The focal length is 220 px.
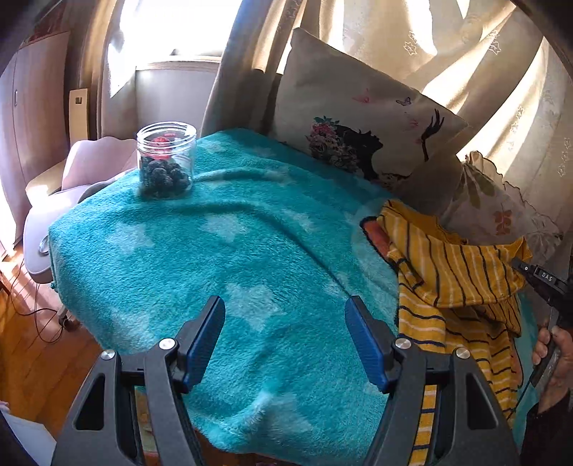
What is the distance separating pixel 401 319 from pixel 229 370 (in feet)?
0.63

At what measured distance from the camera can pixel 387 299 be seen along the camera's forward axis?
24.7 centimetres

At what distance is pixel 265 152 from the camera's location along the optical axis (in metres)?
0.43

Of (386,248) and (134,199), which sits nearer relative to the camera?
(134,199)

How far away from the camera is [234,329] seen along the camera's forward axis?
176 millimetres

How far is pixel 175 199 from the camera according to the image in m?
0.27

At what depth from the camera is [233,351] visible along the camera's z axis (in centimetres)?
16.2

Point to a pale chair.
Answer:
(71, 186)

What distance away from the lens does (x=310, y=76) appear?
12.85 inches

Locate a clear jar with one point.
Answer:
(166,159)

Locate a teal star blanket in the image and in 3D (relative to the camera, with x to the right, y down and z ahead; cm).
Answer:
[221, 251], at (-6.9, 1.1, 23.0)

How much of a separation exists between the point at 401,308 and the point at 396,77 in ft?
1.65

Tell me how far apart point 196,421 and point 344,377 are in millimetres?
132

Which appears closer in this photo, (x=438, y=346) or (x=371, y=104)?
(x=438, y=346)

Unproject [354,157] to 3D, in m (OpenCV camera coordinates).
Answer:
(0.143, -0.174, 0.422)

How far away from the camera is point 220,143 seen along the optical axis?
1.295ft

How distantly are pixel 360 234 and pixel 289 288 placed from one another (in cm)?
16.1

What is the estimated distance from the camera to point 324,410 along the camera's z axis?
0.14m

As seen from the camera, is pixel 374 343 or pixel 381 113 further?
pixel 381 113

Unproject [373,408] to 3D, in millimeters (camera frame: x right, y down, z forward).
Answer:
(81, 154, 148)
